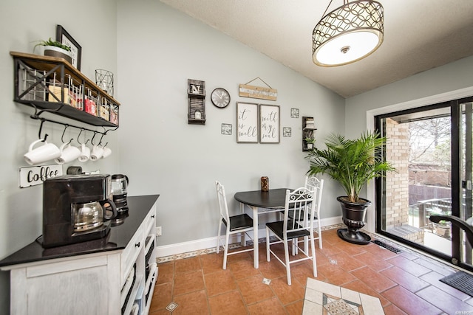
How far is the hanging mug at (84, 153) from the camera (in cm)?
126.2
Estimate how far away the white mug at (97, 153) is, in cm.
143.2
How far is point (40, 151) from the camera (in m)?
0.89
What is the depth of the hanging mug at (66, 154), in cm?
108.5
